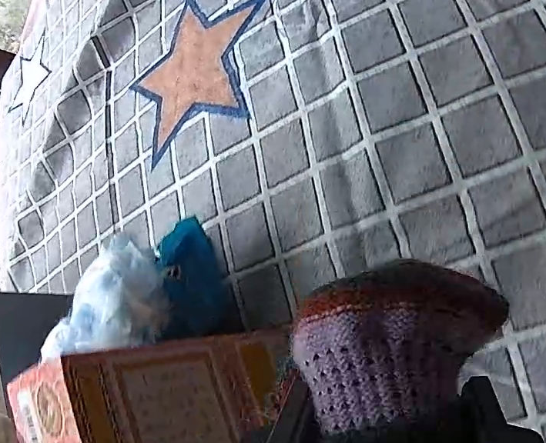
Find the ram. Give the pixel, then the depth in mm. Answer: No ram in view
the spot at (410, 78) further from lens than the spot at (49, 147)
Reply YES or NO. Answer: NO
